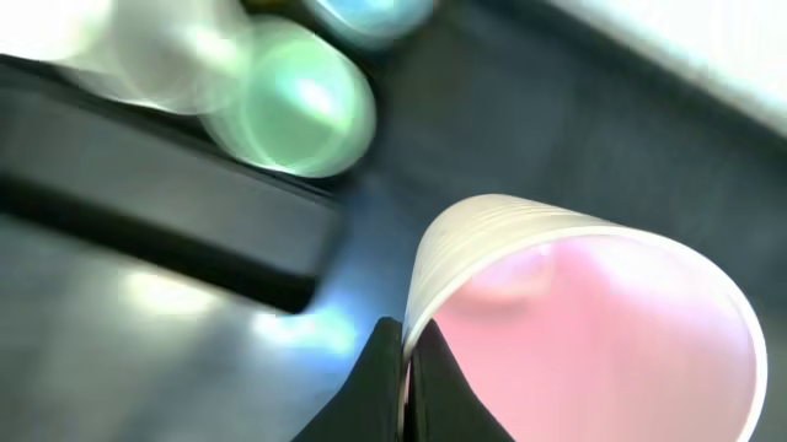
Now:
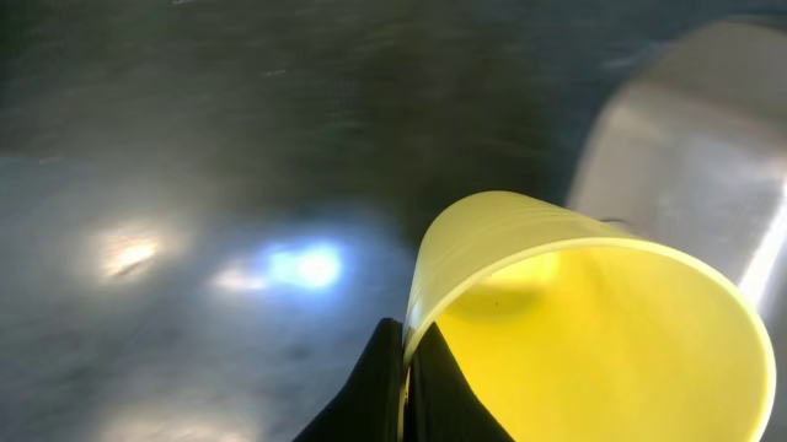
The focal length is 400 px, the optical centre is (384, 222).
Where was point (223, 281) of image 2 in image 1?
hidden
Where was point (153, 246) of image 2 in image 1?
hidden
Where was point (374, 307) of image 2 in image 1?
hidden
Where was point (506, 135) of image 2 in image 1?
hidden
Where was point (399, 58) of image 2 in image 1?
hidden
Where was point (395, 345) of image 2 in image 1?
on the gripper
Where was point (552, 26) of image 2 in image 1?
hidden
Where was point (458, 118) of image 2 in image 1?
hidden
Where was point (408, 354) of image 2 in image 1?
on the gripper
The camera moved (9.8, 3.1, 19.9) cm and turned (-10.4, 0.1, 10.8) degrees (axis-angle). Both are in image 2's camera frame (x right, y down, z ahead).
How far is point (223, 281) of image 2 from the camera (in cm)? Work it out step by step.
Match in image 1: hidden, so can't triangulate
Estimated depth: about 16.1 cm
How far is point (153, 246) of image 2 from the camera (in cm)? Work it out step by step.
Match in image 1: hidden, so can't triangulate
Estimated depth: about 15.2 cm
